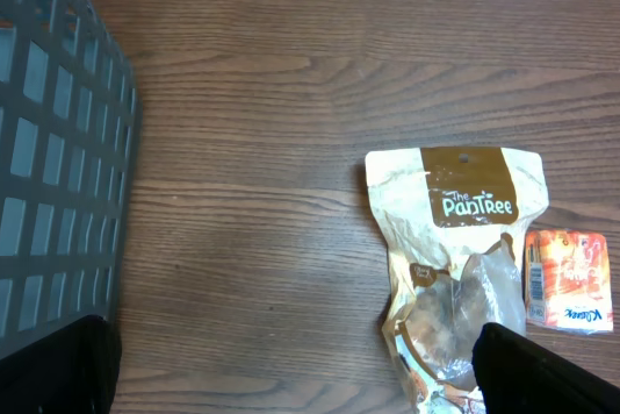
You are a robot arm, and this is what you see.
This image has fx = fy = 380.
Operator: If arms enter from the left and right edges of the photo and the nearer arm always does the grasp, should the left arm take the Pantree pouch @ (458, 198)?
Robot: No.
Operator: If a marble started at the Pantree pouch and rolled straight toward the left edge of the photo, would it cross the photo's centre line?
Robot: Yes.
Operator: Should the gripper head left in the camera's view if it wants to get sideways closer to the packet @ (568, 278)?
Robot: No.
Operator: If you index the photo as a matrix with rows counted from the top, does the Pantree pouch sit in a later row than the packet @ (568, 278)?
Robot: No.
